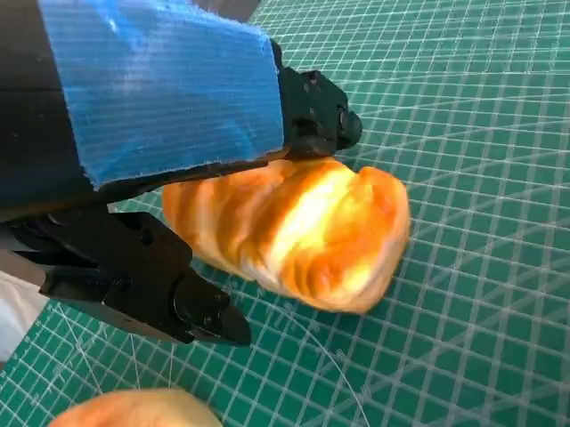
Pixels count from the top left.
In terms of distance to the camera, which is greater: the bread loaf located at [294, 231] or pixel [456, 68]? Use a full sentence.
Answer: Comparing how far the bread loaf located at [294, 231] and pixel [456, 68] are from the camera, the farther is pixel [456, 68].
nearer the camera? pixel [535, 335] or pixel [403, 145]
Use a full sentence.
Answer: In the comparison between pixel [535, 335] and pixel [403, 145], the closer to the camera is pixel [535, 335].
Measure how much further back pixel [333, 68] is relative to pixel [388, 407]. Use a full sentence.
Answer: From the viewpoint, pixel [333, 68] is farther than pixel [388, 407] by approximately 10.2 cm.
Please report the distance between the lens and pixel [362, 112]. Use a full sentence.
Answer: The image puts pixel [362, 112] at a depth of 19.6 cm.
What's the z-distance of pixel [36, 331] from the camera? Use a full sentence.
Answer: Pixel [36, 331] has a depth from the camera of 19.7 cm.
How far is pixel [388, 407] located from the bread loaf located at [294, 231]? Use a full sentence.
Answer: The direct distance between pixel [388, 407] and the bread loaf located at [294, 231] works out to 7.1 cm.
